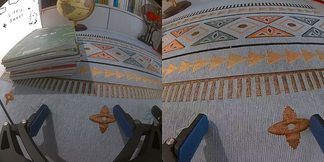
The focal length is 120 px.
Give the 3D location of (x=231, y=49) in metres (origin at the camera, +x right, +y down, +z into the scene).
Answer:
(-0.018, -0.047, 0.176)

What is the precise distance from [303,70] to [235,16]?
198mm

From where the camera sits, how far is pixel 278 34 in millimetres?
191

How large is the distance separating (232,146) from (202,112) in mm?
48

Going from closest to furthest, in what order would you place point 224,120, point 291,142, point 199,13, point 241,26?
1. point 291,142
2. point 224,120
3. point 241,26
4. point 199,13

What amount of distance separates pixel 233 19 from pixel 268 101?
0.663 feet

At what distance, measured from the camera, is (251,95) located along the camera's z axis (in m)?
0.13

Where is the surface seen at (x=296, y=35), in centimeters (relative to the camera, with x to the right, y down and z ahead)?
(9.3, -8.1, 18.5)

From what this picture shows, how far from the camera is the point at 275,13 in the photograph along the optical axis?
0.806 feet

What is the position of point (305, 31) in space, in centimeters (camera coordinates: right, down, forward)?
(11.7, -9.4, 19.2)

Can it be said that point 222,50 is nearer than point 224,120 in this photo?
No

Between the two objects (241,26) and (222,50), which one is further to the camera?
(241,26)

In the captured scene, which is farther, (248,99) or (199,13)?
(199,13)

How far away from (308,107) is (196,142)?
112 millimetres

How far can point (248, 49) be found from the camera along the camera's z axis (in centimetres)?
17.3

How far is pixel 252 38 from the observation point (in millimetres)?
188

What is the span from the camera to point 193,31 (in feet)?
0.75

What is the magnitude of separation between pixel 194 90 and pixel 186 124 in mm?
44

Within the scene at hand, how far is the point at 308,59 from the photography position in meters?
0.15

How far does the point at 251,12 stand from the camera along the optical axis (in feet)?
0.84

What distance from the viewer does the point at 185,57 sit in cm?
17.9

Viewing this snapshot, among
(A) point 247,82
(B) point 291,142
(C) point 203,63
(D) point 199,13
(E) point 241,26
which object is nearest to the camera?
(B) point 291,142

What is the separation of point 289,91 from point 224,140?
85 millimetres
